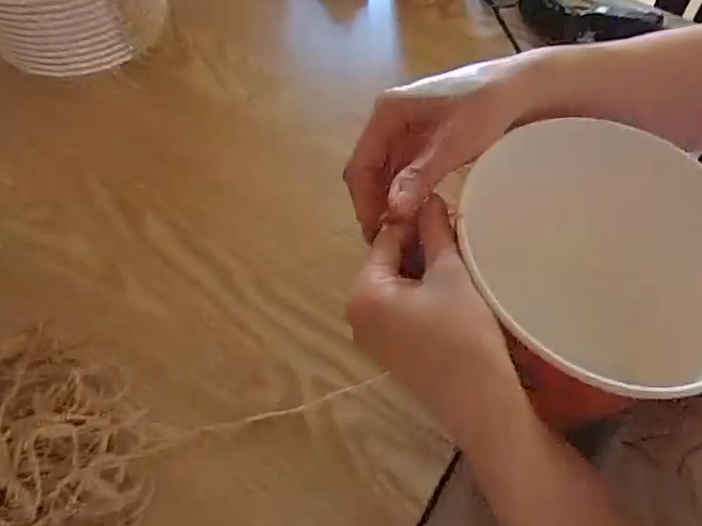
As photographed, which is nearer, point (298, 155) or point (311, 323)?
point (311, 323)

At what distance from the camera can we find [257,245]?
45.1 centimetres

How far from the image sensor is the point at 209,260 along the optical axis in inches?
17.52

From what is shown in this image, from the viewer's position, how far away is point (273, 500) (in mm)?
360

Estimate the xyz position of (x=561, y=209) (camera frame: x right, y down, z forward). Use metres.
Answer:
(0.184, -0.048, 0.473)

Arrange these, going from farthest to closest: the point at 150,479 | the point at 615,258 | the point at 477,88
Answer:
the point at 615,258, the point at 150,479, the point at 477,88

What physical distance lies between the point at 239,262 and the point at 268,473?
0.156 meters

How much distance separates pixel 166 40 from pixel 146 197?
187 millimetres

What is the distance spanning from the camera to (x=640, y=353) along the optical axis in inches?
17.30

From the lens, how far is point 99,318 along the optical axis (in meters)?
0.416

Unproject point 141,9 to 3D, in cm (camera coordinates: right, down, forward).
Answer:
(-19.1, -23.7, 53.1)

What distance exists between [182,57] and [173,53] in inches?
0.44

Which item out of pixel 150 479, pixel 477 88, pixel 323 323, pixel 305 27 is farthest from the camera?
pixel 305 27

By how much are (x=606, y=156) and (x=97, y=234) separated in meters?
0.414

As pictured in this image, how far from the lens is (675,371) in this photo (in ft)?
1.396

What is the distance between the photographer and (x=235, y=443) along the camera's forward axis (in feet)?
1.223

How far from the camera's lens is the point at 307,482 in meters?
0.362

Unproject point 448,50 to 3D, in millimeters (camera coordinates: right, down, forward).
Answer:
(103, -222, 565)

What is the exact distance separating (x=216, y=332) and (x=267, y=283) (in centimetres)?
5.1

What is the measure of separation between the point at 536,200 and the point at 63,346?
373 mm

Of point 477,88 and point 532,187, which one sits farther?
point 532,187

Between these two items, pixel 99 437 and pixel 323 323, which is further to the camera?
pixel 323 323

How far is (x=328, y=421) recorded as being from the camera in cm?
37.4
